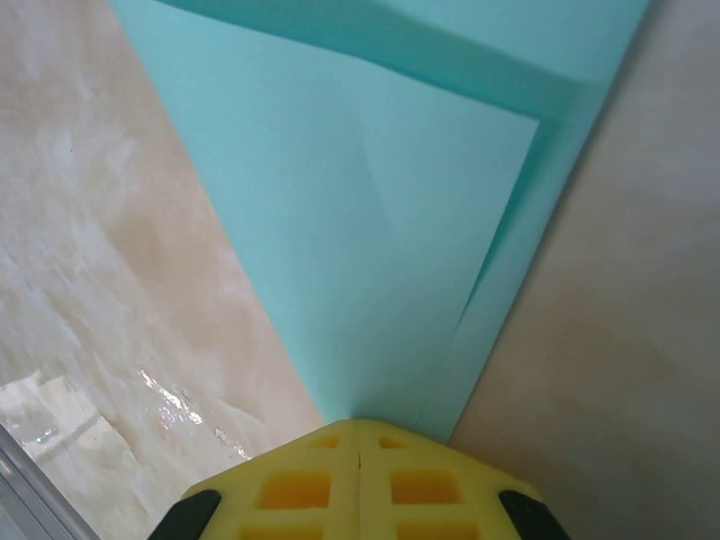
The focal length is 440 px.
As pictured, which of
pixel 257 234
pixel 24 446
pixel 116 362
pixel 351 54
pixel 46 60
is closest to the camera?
pixel 351 54

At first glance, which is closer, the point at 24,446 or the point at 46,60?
the point at 46,60

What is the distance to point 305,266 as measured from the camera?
8.6cm

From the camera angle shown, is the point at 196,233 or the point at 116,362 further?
the point at 116,362

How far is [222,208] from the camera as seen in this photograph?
0.315 ft

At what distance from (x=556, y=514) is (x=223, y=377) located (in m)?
0.080

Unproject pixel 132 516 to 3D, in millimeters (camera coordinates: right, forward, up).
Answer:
(-91, 173, -96)

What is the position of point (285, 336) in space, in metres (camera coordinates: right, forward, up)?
(-0.016, 0.096, -0.013)

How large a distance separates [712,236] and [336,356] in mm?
63

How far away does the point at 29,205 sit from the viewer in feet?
0.491

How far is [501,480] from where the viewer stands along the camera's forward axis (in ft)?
0.214

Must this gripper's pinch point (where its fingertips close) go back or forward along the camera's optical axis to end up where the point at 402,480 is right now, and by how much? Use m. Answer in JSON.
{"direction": "back", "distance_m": 0.023}

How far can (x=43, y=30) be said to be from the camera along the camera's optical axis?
11.6cm

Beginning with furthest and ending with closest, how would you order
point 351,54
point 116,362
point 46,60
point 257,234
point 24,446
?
point 24,446 > point 116,362 > point 46,60 > point 257,234 > point 351,54

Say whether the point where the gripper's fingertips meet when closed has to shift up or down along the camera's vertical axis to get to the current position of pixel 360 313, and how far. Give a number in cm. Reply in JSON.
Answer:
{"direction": "up", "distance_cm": 2.8}

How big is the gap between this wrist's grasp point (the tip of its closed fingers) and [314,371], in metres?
0.018

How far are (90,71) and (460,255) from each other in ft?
0.344

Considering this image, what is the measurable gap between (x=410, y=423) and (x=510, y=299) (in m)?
0.032

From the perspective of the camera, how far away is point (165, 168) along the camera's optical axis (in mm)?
104

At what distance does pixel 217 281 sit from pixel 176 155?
3.0 centimetres

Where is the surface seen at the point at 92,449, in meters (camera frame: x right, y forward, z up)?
(-0.109, 0.178, -0.071)

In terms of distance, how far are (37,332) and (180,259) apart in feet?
0.369

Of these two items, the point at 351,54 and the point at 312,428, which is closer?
the point at 351,54

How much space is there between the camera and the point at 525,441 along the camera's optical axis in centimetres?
7.1

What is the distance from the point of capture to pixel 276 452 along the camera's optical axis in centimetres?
7.5

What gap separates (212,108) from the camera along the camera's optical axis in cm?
8.9

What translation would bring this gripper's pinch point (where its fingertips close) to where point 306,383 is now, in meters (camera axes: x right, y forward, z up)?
(-0.012, 0.003, 0.012)
